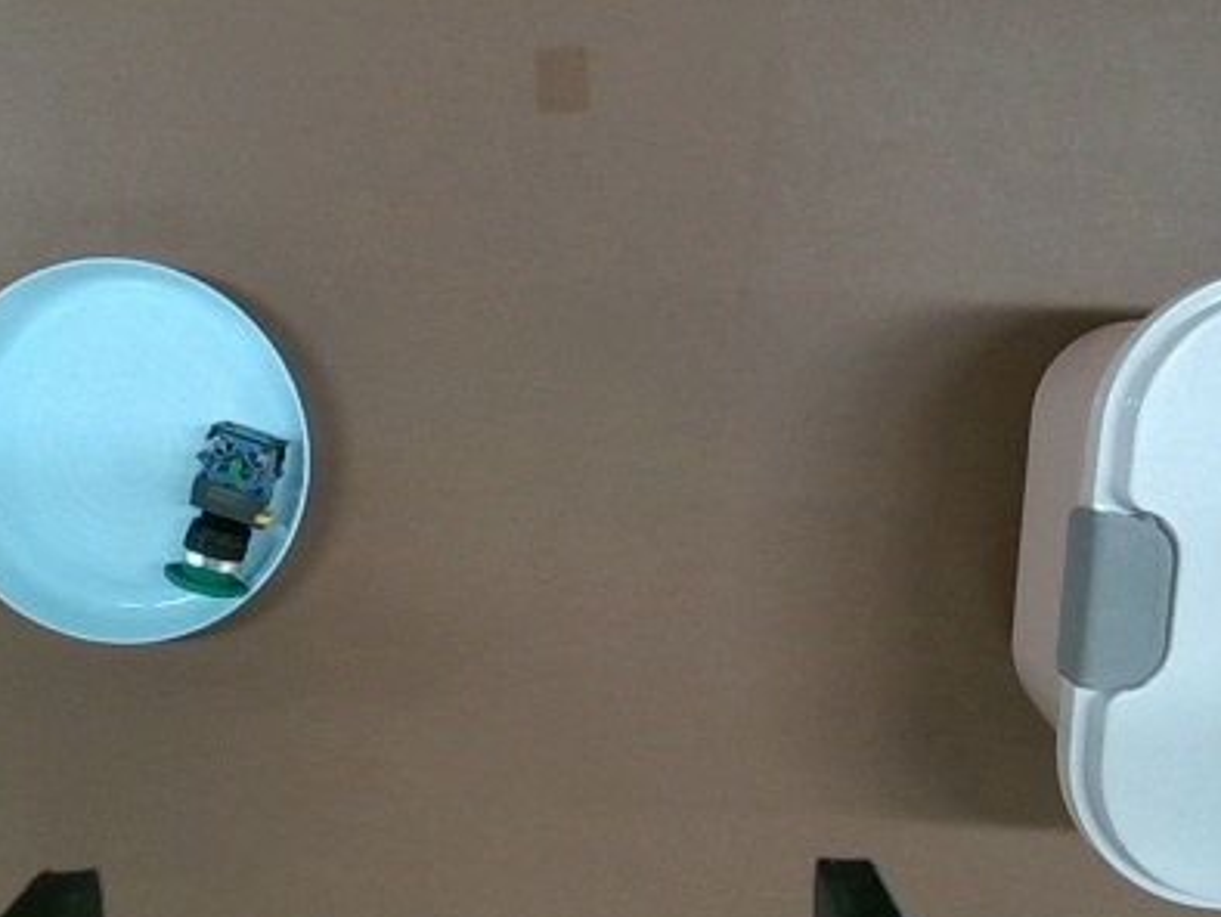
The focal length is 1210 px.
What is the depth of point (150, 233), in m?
0.574
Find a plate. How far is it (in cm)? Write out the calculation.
Location: (51, 419)
Opposite edges: (116, 258), (116, 642)
Span in pixels = 642 - 258 = 384 px
Physical span: about 18.5 cm
Depth = focal length * physical span / span in pixels = 1210 * 18.5 / 384 = 58.3 cm
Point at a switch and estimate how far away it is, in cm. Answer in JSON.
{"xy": [230, 506], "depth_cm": 55.6}
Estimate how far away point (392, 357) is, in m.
0.578
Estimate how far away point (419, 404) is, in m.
0.580
